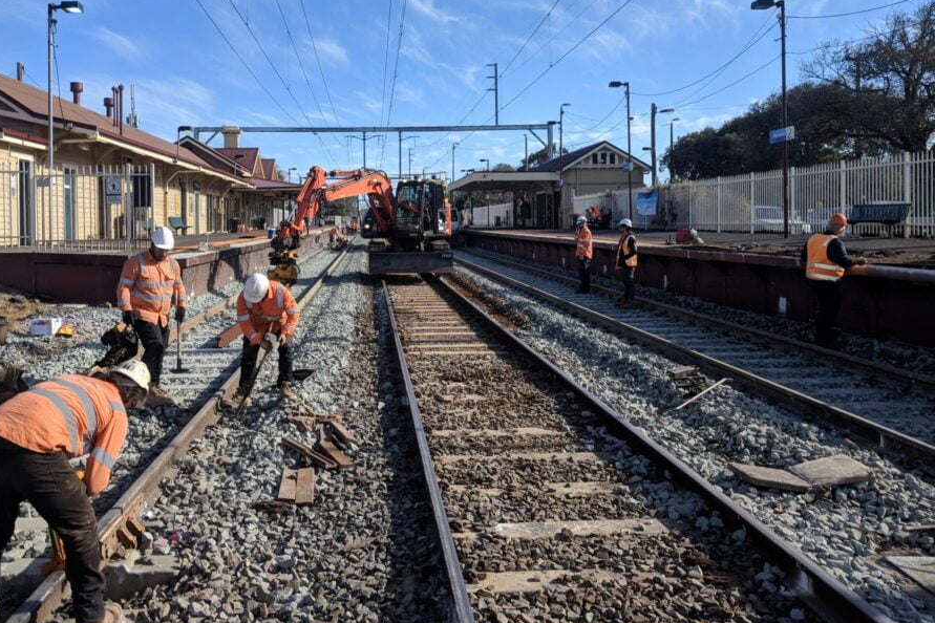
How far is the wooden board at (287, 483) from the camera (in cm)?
507.4
